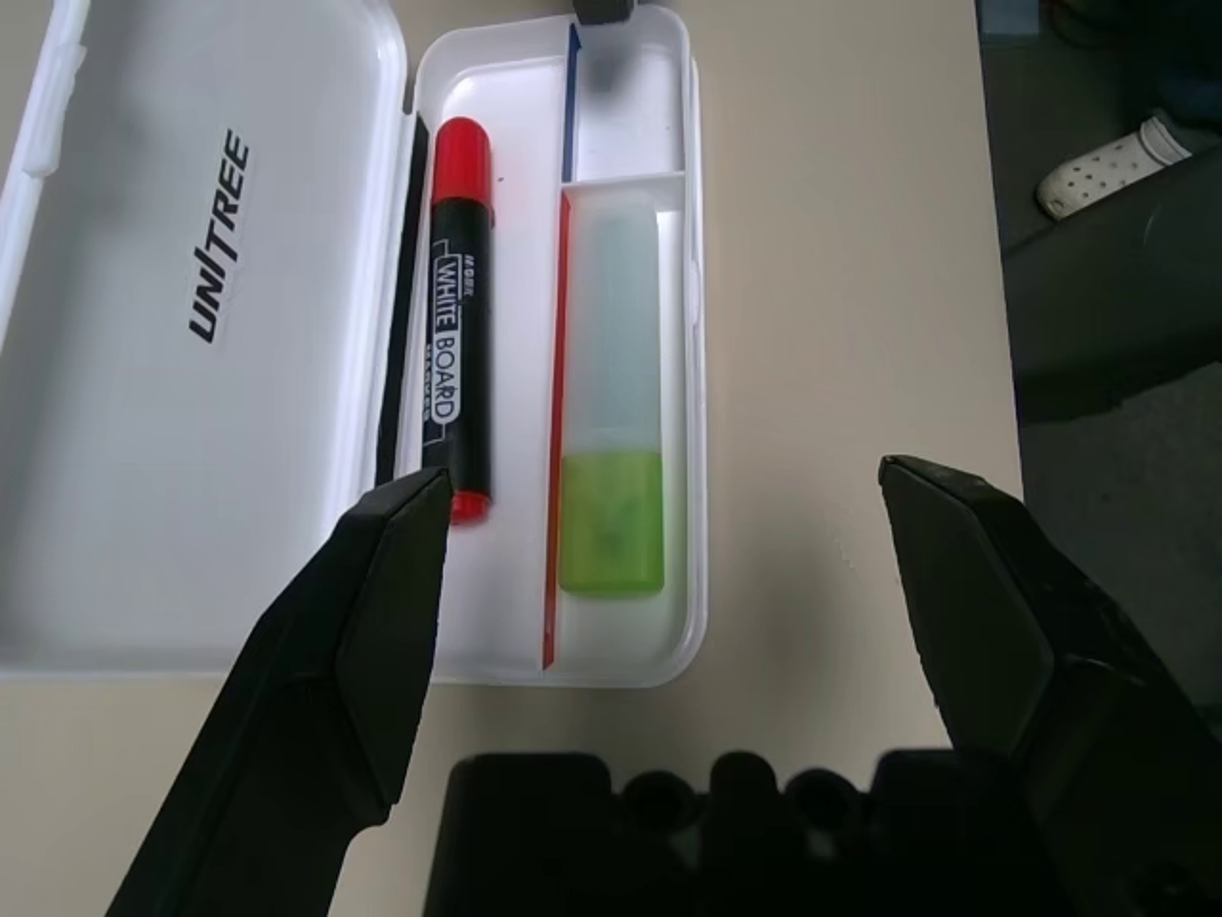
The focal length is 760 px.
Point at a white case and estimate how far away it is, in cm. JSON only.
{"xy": [180, 469], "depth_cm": 16.0}
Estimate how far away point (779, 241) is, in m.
0.211
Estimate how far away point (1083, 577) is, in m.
0.084
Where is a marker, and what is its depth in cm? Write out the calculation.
Position in the image: (461, 243)
Edge pixels: (428, 321), (490, 322)
Apparent size = √((490 - 428)² + (322 - 321)²) = 62 px
True size ≈ 1.6 cm
Distance = focal length × true size / apparent size = 760 × 1.6 / 62 = 19.6 cm
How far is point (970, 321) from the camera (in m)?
0.195
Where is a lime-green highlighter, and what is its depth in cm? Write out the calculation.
Position in the image: (613, 553)
Edge pixels: (564, 394), (659, 394)
Apparent size = 659 - 564 = 95 px
True size ≈ 2.5 cm
Distance = focal length × true size / apparent size = 760 × 2.5 / 95 = 20.0 cm
